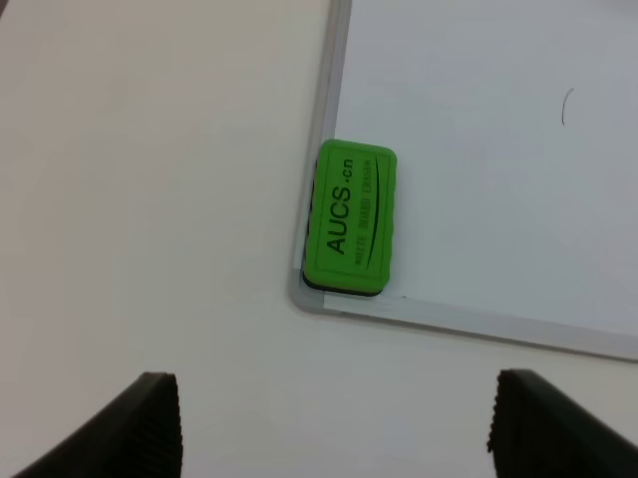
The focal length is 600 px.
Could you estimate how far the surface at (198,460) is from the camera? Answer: approx. 35.4 cm
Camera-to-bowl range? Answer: This image doesn't seem to have a bowl in it.
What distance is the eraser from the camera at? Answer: approx. 40.3 cm
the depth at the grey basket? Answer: I can't find the grey basket in this picture.
